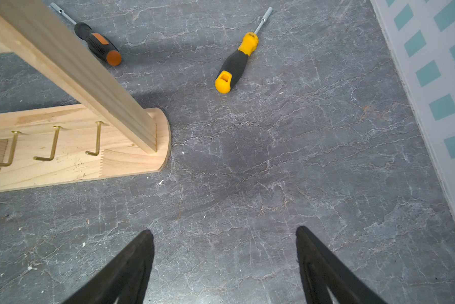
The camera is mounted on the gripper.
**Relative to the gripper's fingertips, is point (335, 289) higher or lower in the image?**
Lower

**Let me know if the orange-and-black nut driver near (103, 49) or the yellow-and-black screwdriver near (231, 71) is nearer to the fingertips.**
The yellow-and-black screwdriver

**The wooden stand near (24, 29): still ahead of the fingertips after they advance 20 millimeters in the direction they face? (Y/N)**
Y

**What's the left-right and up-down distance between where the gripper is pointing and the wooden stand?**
Left 100 millimeters and up 99 millimeters

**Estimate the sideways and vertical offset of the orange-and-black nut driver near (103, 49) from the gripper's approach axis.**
Left 194 millimeters and up 97 millimeters

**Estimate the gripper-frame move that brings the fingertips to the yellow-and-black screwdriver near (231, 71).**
Right 10 millimeters, up 69 millimeters and forward 215 millimeters

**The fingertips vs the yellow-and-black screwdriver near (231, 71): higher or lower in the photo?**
Lower

